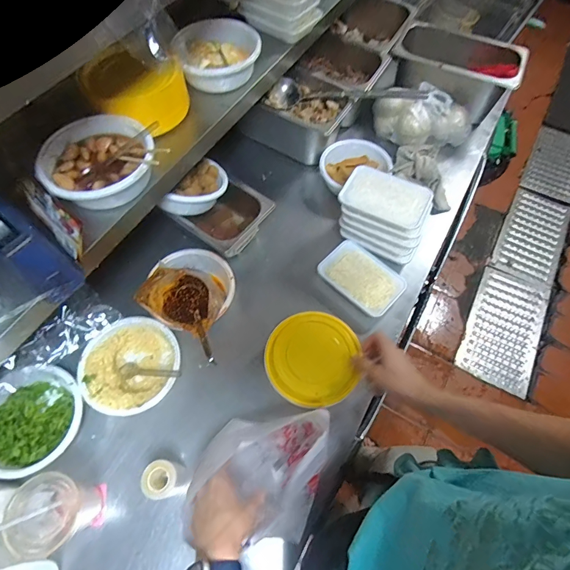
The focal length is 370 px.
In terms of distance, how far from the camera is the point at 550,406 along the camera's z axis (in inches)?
57.36

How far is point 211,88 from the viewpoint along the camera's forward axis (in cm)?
67.9

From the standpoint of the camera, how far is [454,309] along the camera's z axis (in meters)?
1.628

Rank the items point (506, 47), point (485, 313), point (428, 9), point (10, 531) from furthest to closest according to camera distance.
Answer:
point (485, 313) > point (428, 9) > point (506, 47) > point (10, 531)

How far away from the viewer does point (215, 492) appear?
47.6 cm

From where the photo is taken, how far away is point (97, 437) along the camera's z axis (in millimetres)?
625

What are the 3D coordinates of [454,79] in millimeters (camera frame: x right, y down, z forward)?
(414, -500, 894)

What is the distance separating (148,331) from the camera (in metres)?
0.695

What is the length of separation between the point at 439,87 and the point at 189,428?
948 mm

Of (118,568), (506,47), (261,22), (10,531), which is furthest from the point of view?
(506,47)

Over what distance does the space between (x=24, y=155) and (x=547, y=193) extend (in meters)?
2.266

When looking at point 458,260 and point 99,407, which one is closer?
point 99,407

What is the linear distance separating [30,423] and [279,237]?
0.588 m

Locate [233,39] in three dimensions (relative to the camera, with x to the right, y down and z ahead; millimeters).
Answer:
(-102, -484, 725)

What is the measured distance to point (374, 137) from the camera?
0.982m

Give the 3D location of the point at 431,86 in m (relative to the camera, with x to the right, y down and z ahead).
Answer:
(0.352, -0.475, 0.880)

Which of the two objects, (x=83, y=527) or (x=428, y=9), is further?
(x=428, y=9)

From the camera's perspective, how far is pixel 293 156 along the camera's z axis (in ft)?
3.011

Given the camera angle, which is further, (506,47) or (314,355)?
(506,47)

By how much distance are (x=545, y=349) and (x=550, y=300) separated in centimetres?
26.8

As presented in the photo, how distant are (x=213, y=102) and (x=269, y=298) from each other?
0.400 meters

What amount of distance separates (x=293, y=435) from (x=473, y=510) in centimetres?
34.3

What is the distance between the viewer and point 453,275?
1.712m
